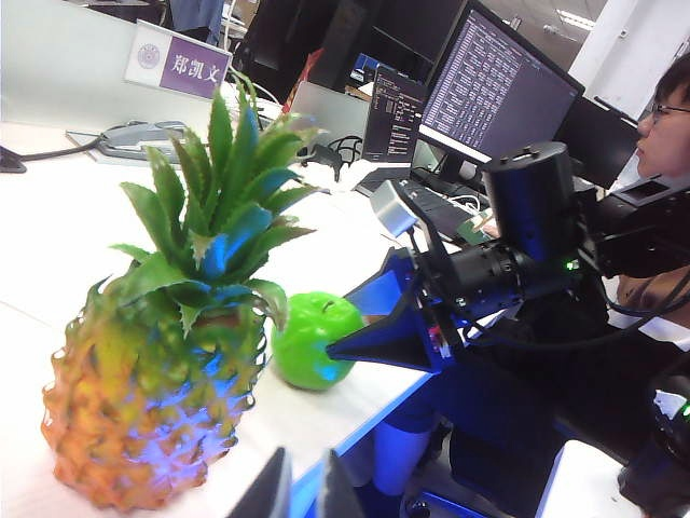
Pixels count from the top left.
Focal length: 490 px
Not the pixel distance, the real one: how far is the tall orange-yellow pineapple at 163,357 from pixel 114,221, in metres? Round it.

0.36 m

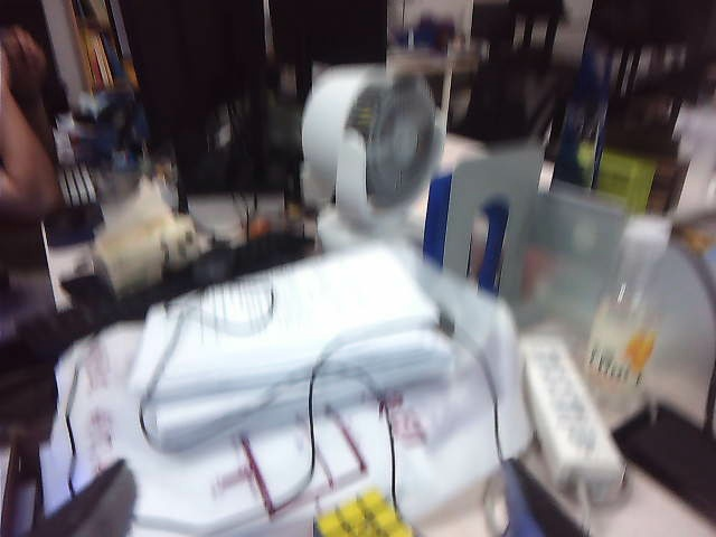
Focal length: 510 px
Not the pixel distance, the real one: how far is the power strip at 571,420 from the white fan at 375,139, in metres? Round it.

0.48 m

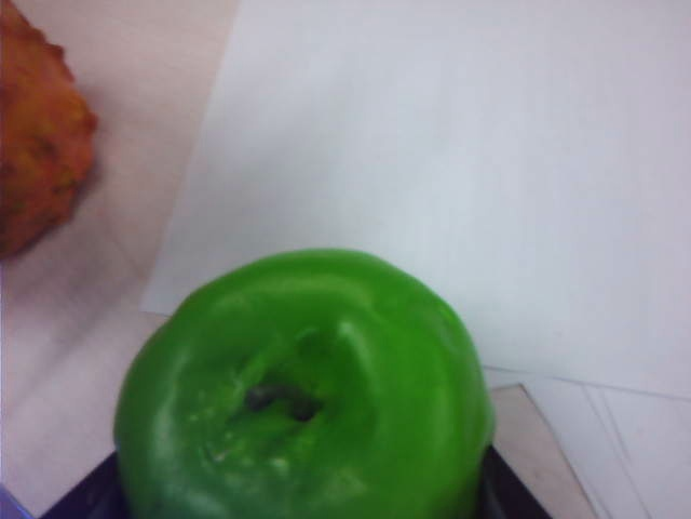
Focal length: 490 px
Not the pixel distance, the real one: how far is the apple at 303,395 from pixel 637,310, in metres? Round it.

0.12 m

